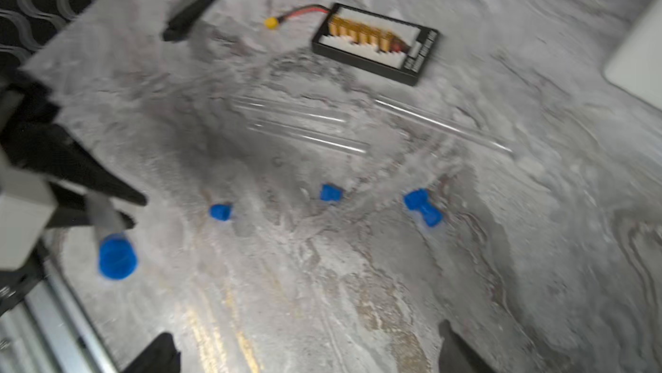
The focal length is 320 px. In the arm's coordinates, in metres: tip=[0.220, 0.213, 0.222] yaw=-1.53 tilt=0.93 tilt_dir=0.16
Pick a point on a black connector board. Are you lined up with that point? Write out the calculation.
Black connector board: pixel (374, 42)
Going straight down, the gripper lands at: (352, 346)
Error right in the image: about 0.043 m
Error up in the image: about 0.307 m
Image right, in the arm's axes = (cos(yaw), sin(yaw)) = (cos(-1.53), sin(-1.53)) = (0.041, -0.999)
Image up, in the arm's axes = (-sin(yaw), cos(yaw)) = (0.999, 0.041)
Move = error right * image right + error up * image up = 0.043 * (0.041, -0.999) + 0.307 * (0.999, 0.041) = (0.308, -0.030) m
New position = tip + move = (0.220, 0.213) + (0.308, -0.030) = (0.528, 0.183) m
Length of the move = sqrt(0.308^2 + (-0.030)^2) = 0.309 m
Lined up (within 0.02 m)? 0.309 >= 0.02, so no
